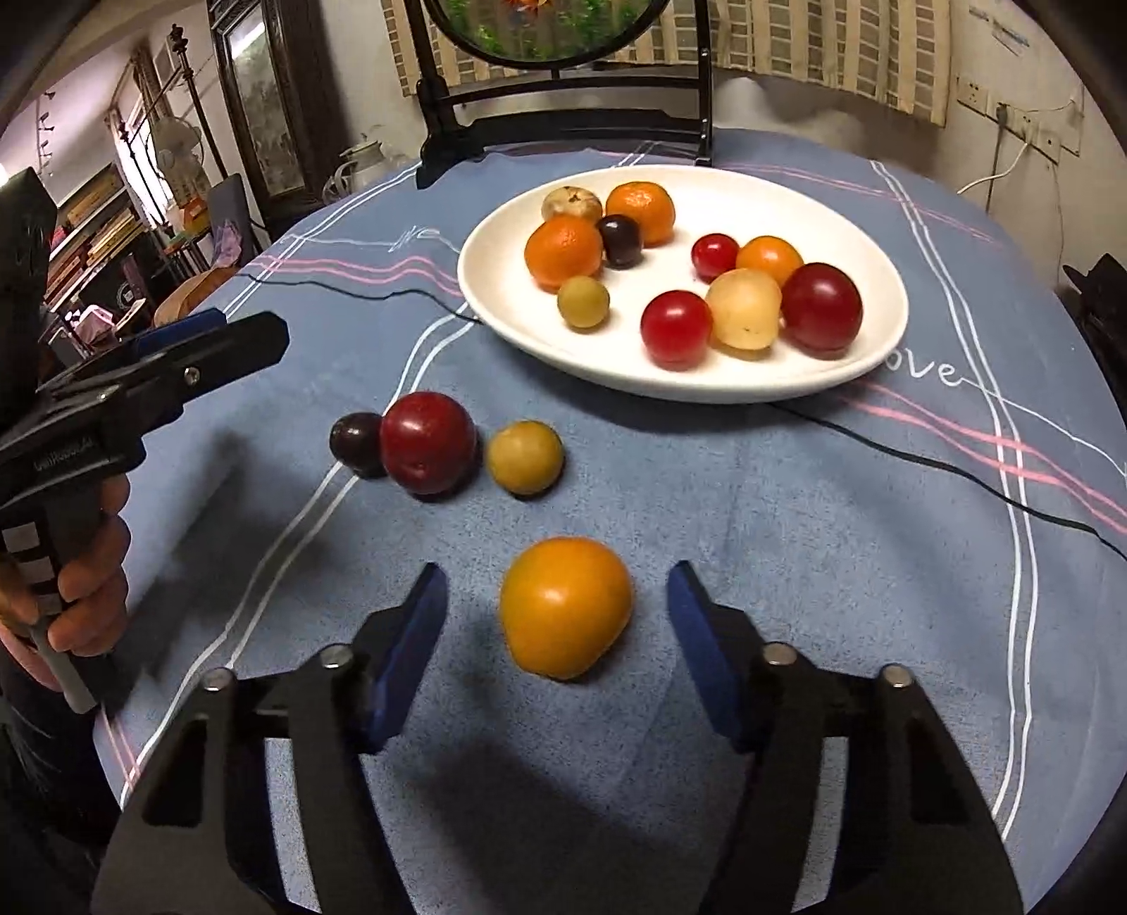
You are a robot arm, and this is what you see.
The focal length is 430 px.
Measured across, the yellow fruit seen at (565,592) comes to 0.036 m.
